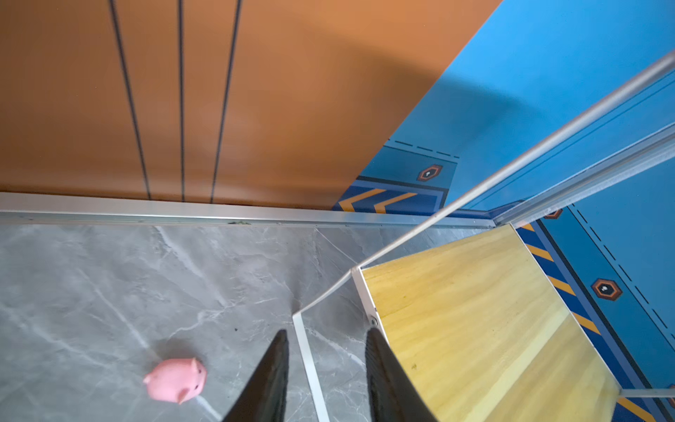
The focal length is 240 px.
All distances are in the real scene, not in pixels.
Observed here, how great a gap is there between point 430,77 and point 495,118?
15.2 centimetres

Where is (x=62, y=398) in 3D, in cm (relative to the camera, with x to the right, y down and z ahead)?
(-21.5, 14.5, 19.1)

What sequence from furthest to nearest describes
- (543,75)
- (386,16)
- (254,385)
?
(543,75), (386,16), (254,385)

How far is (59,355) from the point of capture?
0.201 m

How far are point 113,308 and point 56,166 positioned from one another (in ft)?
0.492

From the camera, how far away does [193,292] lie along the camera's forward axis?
0.873 ft

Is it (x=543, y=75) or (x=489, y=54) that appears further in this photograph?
(x=543, y=75)

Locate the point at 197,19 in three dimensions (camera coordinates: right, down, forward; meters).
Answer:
(-0.094, -0.125, 0.168)

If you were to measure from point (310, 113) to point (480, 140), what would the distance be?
28.2 centimetres

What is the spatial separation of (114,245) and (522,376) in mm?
415

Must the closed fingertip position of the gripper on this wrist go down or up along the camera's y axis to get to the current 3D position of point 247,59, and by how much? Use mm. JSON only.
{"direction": "up", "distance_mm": 166}

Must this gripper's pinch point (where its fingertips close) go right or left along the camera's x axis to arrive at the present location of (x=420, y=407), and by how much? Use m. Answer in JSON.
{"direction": "right", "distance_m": 0.024}

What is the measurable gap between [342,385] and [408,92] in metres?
0.332

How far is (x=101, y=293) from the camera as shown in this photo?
23.1cm

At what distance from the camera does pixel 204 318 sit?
0.259 metres

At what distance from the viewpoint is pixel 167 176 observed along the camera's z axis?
0.942 ft

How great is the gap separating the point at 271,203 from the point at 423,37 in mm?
284

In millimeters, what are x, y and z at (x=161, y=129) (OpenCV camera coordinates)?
(-166, -71, 234)

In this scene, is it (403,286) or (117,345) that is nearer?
(403,286)

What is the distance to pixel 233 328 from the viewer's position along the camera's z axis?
26.7 cm

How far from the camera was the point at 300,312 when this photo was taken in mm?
305

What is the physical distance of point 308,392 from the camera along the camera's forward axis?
27.0 cm

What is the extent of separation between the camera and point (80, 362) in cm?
20.4

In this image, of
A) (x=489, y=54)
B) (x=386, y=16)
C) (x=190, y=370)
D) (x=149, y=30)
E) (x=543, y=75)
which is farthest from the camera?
(x=543, y=75)

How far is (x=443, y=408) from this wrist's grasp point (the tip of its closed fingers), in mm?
128

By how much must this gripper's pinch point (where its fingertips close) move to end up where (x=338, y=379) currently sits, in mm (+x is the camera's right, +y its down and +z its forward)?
(12, 148, 197)
